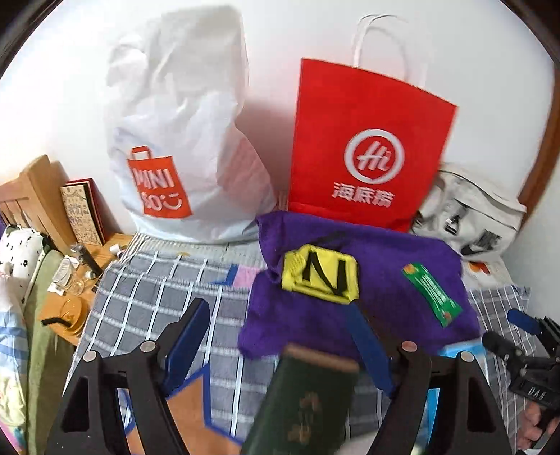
How far do you reckon the grey checked sheet at (x=156, y=300) is from point (x=198, y=423) (millimeters)? Digits only. 173
Guess how far the folded purple towel at (x=383, y=267) is from the lens. (Unit: millimeters) Digits only. 331
Along the camera's viewing axis, how much farther is the wooden bedside stand at (x=119, y=240) than the green sachet at (x=431, y=294) (millimeters)? Digits only. 268
For the log: distance between the yellow pouch at (x=320, y=273) and the wooden bedside stand at (x=119, y=240) (millimeters)? Digits only. 612
Is it the case that the dark green book at (x=304, y=404) is closer to the camera than the red paper bag at (x=368, y=145)? Write 1 for yes and 0 for no. 1
Which is closest to the camera between the grey checked sheet at (x=156, y=300) and the white plastic bag at (x=181, y=138)? white plastic bag
Is point (x=198, y=423) or is point (x=369, y=180) the farther one from the camera? point (x=369, y=180)
